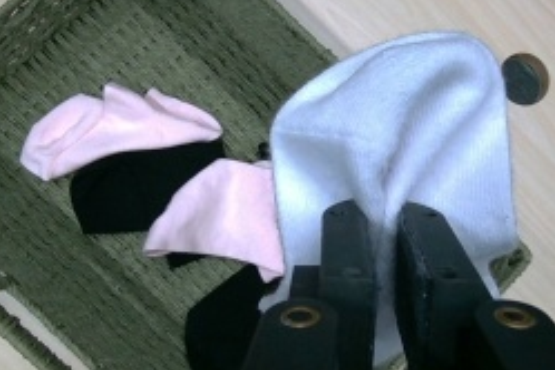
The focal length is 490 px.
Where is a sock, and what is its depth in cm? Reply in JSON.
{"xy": [92, 128], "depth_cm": 38.5}
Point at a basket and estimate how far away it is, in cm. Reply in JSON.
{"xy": [137, 16], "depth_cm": 40.7}
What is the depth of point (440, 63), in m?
0.108
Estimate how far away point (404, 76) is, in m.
0.107
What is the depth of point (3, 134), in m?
0.390
